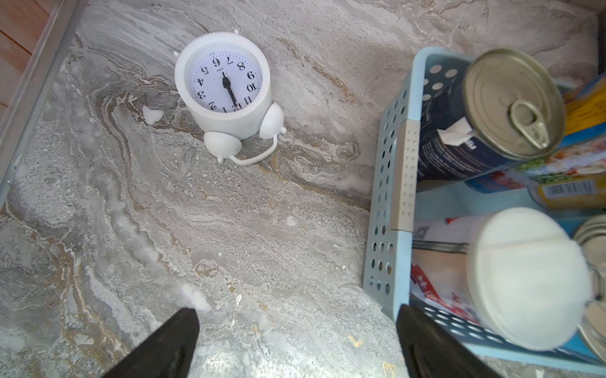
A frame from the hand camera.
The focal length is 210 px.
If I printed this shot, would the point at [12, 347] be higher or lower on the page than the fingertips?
Lower
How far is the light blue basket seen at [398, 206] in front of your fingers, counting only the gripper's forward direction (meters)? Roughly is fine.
0.07 meters
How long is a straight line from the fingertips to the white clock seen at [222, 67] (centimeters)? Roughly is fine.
21 centimeters
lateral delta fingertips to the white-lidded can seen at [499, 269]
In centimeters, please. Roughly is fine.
Right: 10 centimeters
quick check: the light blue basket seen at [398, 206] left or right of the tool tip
Right
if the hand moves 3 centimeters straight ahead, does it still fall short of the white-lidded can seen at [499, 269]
No
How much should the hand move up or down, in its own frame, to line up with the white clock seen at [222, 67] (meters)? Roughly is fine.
Up: 0.10 meters
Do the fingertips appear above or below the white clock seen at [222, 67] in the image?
Below
